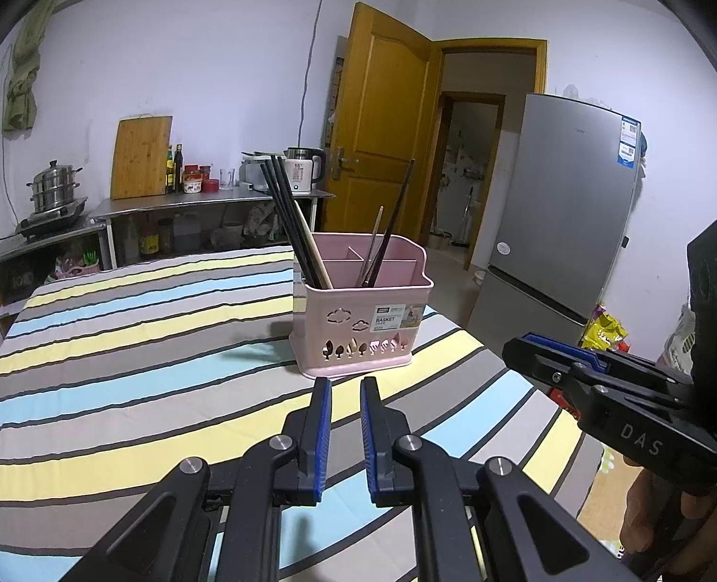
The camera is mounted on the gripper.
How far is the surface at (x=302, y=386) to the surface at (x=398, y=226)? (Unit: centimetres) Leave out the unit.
187.7
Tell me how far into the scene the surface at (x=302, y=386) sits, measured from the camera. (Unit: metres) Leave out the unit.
0.299
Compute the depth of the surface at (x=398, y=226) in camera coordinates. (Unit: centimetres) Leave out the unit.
205.5
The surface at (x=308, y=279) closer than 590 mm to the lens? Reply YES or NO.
YES
